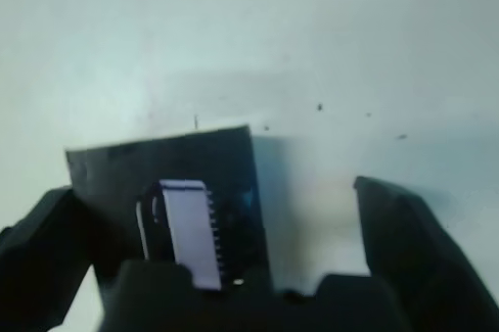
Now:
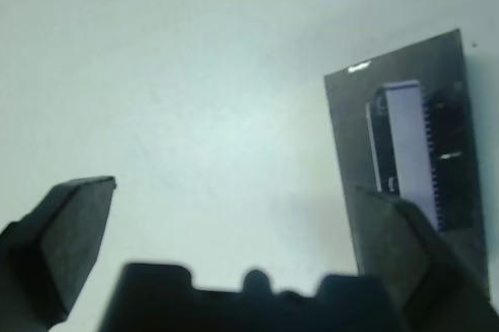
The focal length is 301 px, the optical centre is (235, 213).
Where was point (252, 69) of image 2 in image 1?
[6, 114]
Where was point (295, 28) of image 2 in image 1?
[61, 63]
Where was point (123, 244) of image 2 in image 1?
out of view
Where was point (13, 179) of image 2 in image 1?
out of view
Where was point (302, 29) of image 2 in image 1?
[71, 66]
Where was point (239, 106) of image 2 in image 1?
out of view
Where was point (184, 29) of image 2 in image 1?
out of view
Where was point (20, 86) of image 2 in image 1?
out of view
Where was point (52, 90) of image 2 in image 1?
out of view
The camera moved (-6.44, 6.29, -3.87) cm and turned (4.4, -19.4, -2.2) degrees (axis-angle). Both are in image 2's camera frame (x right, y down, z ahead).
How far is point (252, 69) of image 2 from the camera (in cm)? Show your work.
In image 1: (6, 114)
Lens distortion: small
With the camera's turn undone = (6, 114) rotated by (-4.4, 19.4, 2.2) degrees = (143, 147)
Parallax in x = 143 - 252 = -109 px
Pixels from centre = 143 - 235 = -92 px
Depth = (focal length * move right - pixels from centre * move ahead) / parallax = (301 * (-6.44) - (-92) * (-3.87)) / (-109) = (-1938.44 - 356.04) / (-109) = -2294.48 / (-109) = 21.1 cm
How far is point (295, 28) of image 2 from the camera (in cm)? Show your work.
In image 1: (61, 63)
Lens distortion: small
With the camera's turn undone = (61, 63) rotated by (-4.4, 19.4, 2.2) degrees = (186, 102)
Parallax in x = 186 - 295 = -109 px
Pixels from centre = 186 - 235 = -49 px
Depth = (focal length * move right - pixels from centre * move ahead) / parallax = (301 * (-6.44) - (-49) * (-3.87)) / (-109) = (-1938.44 - 189.63) / (-109) = -2128.07 / (-109) = 19.5 cm
